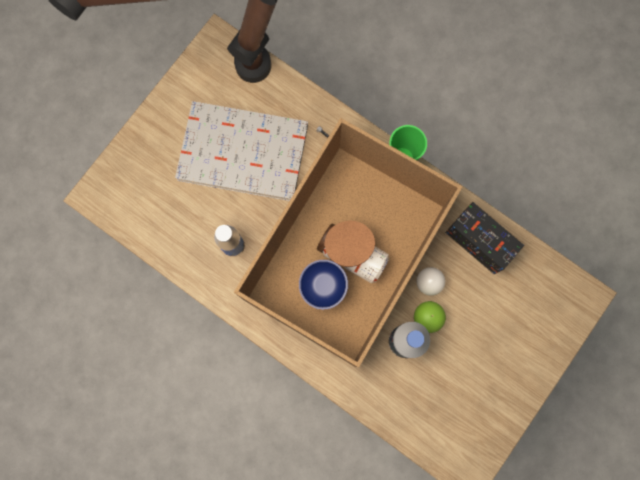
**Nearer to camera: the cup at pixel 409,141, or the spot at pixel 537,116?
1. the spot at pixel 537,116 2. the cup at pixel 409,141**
2. the cup at pixel 409,141

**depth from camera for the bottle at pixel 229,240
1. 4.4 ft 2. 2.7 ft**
1. 4.4 ft

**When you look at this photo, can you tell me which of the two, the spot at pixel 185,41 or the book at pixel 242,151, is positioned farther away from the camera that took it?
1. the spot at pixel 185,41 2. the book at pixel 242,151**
1. the spot at pixel 185,41

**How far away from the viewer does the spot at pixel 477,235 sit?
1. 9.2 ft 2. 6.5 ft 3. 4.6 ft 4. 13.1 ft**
3. 4.6 ft

